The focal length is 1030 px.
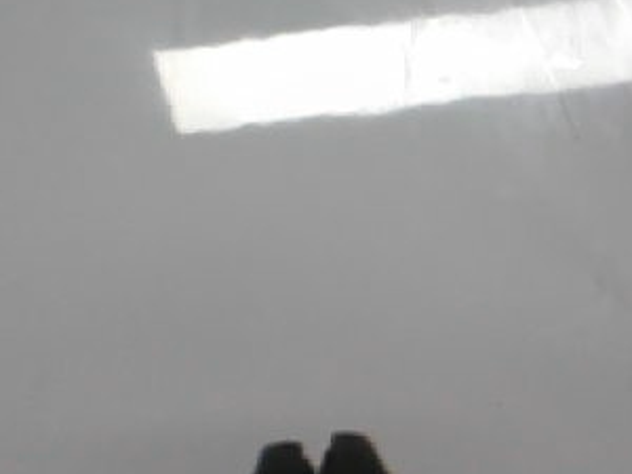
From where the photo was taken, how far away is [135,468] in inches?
10.23

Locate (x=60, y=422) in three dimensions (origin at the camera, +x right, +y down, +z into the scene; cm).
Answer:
(-6.6, 4.7, 26.6)

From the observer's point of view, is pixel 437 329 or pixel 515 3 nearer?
pixel 437 329

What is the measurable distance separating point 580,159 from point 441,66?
4.7 cm

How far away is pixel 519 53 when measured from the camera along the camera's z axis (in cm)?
28.7

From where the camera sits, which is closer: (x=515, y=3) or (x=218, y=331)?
(x=218, y=331)

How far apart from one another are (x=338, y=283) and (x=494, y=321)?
0.042 meters

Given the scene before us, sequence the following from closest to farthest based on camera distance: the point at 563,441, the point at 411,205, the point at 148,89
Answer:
the point at 563,441, the point at 411,205, the point at 148,89

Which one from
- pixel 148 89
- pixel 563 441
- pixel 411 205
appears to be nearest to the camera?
pixel 563 441

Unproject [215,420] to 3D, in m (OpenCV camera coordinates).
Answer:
(-0.025, 0.047, 0.263)

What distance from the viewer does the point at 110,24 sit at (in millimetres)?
307

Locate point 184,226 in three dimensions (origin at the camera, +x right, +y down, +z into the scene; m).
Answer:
(-0.036, -0.003, 0.281)

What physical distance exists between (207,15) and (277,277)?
8.5 cm

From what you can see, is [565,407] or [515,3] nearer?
[565,407]

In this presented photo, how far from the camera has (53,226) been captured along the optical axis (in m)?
0.285

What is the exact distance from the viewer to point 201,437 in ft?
0.858

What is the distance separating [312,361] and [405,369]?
2.4 centimetres

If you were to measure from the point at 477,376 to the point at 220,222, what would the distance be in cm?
8.0

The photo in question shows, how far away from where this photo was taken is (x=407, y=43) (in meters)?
0.292

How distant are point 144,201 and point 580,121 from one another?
121 millimetres

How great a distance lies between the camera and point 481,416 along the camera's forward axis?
0.841 feet

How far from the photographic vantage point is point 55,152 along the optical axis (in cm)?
29.4

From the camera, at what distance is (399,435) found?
257mm
